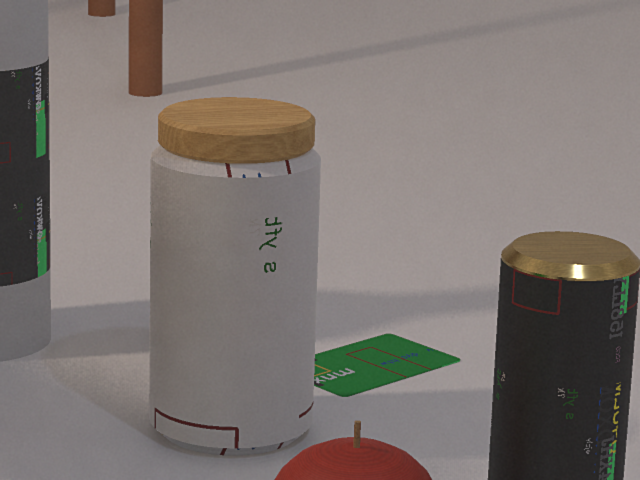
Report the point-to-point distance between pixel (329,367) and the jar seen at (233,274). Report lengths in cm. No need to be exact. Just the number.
16

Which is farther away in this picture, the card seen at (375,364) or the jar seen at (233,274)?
card

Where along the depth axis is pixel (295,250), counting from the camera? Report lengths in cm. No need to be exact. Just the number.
86

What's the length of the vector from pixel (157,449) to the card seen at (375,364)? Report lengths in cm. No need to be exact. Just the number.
16

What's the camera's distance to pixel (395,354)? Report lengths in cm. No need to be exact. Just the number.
102

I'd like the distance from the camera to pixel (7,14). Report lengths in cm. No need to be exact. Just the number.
95

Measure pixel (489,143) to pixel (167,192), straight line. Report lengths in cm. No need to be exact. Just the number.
66

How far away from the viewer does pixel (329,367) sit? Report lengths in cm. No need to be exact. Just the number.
100

